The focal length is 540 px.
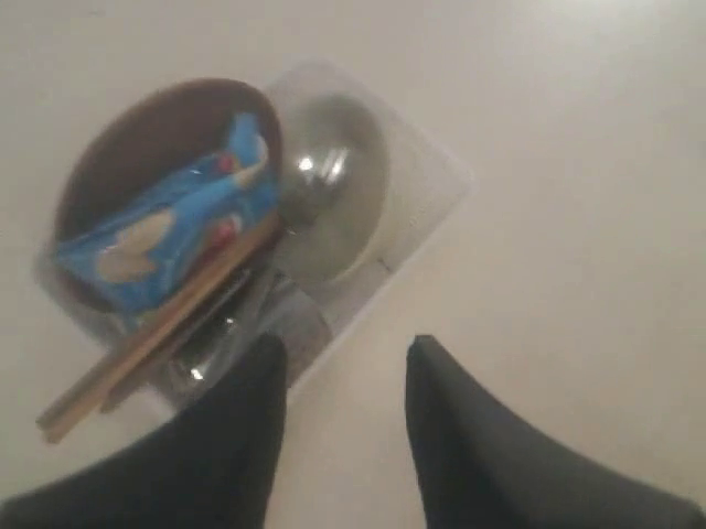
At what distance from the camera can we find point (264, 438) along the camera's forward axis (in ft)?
0.311

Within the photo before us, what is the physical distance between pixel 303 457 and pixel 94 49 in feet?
1.187

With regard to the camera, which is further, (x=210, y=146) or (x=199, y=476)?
(x=210, y=146)

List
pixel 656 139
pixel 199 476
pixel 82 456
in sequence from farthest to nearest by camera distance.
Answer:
1. pixel 656 139
2. pixel 82 456
3. pixel 199 476

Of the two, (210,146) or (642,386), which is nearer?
(210,146)

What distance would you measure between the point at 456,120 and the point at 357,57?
0.103 meters

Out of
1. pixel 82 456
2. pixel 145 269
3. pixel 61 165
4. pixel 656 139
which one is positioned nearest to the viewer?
pixel 145 269

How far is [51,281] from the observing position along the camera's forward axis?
0.370 m

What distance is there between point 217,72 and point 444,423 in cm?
42.3

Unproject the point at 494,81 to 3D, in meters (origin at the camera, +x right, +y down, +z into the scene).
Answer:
(0.129, -0.143, 0.489)

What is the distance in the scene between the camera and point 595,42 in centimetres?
52.7

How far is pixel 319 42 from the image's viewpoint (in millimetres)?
483

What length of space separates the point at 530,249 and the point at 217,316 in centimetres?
24.5

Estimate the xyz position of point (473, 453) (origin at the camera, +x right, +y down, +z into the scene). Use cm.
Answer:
(1.6, 2.8, 7.2)

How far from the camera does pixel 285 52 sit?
1.554ft

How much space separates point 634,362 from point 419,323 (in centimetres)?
15.9

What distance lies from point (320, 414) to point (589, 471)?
30.2 cm

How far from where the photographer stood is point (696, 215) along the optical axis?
0.458 m

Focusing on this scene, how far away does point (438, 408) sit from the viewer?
93 mm

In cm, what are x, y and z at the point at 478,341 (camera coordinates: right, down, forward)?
(9.0, 7.2, 38.6)

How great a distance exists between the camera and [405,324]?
15.14 inches

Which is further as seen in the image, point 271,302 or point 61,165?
point 61,165

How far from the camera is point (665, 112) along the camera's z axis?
0.501 m
